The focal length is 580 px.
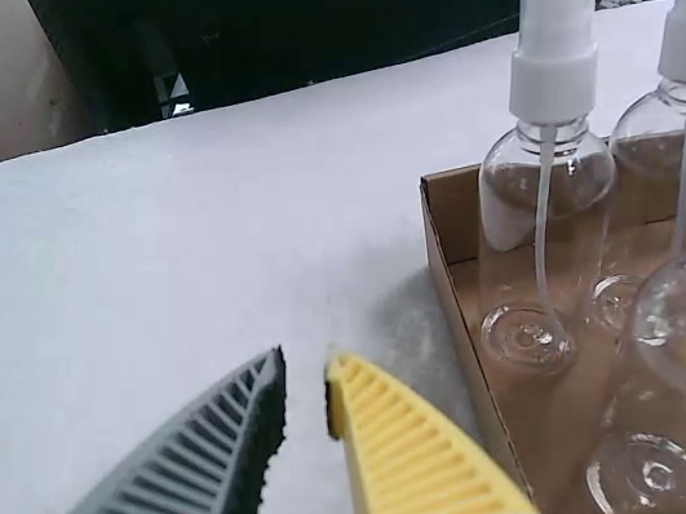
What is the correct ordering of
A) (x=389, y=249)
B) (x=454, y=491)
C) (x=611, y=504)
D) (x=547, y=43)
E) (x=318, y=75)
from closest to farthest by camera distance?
(x=454, y=491), (x=547, y=43), (x=611, y=504), (x=389, y=249), (x=318, y=75)

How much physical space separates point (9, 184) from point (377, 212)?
34.9cm

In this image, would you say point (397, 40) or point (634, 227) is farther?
point (397, 40)

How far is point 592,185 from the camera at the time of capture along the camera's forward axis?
0.726ft

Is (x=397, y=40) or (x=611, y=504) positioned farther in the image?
(x=397, y=40)

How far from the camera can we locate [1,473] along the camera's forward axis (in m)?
0.302

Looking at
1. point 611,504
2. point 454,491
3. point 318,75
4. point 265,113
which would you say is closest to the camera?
point 454,491

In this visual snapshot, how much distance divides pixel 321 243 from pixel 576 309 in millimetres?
174

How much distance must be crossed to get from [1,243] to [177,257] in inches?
6.39

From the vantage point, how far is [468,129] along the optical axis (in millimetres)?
466

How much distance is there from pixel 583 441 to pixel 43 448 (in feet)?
0.894

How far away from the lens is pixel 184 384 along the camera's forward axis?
1.066 feet

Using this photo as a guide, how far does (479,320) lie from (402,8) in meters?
0.501

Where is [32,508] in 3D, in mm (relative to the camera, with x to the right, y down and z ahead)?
(-153, 124, 284)

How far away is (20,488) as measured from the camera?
0.963 feet

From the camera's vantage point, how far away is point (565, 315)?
0.277m

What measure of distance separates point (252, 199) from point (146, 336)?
0.453 ft

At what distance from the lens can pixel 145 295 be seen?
386 millimetres

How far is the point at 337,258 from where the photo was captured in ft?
1.248

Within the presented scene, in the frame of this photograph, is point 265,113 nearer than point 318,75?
Yes

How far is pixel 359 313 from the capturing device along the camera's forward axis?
0.343m

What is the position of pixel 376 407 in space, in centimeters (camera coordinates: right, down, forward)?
(0.7, 2.9, 11.4)

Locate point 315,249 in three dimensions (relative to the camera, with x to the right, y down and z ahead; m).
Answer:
(-0.018, -0.005, 0.390)
